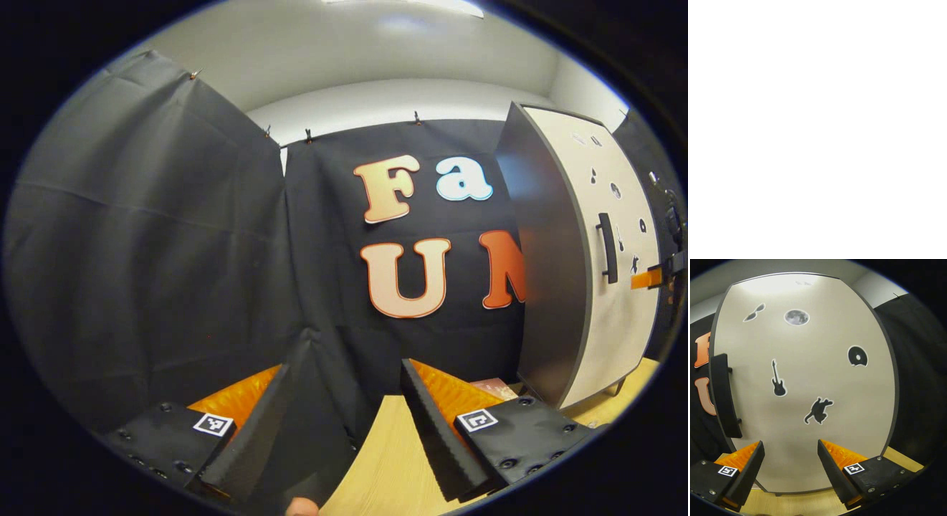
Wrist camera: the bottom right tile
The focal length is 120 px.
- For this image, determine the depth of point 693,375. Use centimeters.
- 51 cm
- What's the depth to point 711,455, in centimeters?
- 53 cm
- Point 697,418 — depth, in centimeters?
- 54 cm
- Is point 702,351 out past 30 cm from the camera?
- yes
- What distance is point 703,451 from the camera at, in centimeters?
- 47 cm
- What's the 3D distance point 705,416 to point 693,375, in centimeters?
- 45 cm
